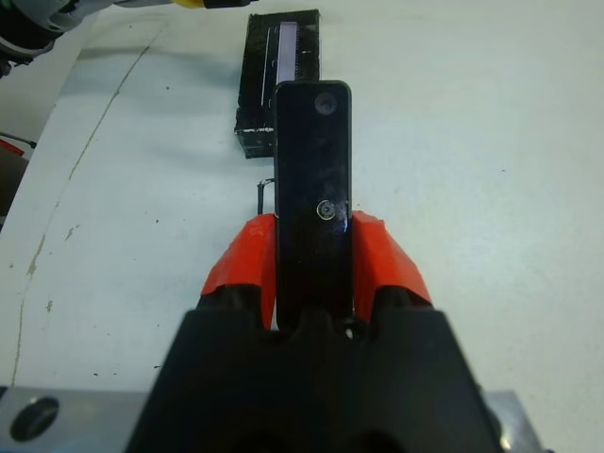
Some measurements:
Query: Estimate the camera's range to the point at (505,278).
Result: The depth is 15.2 centimeters.
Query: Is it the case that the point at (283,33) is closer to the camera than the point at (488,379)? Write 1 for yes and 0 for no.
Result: 0
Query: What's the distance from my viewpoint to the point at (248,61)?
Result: About 18.8 centimeters from the camera.
